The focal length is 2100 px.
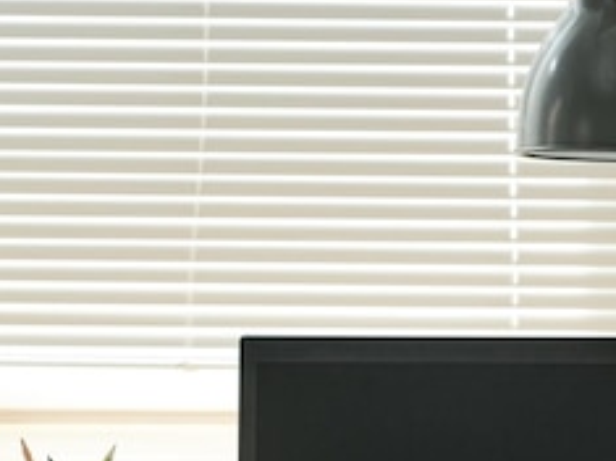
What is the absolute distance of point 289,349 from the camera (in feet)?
6.70

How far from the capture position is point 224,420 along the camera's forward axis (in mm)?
2769

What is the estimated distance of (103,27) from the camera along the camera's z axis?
2.61 m

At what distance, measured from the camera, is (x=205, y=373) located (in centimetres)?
279

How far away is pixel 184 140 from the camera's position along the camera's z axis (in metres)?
2.60

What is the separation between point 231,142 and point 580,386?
2.35 feet

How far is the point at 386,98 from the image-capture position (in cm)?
258

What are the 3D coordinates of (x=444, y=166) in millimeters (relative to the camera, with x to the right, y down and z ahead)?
(167, -79, 2575)

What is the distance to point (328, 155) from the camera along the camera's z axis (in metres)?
2.59

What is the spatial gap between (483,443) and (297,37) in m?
0.74

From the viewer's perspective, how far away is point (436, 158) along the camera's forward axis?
2580mm

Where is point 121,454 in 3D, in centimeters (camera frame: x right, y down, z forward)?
(-23, 27, 255)

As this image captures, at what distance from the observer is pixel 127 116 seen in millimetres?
2603

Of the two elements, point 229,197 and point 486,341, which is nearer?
point 486,341

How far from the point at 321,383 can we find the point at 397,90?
2.10 ft

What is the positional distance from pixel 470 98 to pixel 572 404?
641mm

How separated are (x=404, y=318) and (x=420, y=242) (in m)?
0.10

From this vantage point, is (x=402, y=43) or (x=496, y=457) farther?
(x=402, y=43)

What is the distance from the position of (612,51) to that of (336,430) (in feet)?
1.49

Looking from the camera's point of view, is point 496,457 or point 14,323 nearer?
point 496,457

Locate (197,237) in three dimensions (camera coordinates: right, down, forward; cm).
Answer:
(-13, 1, 260)
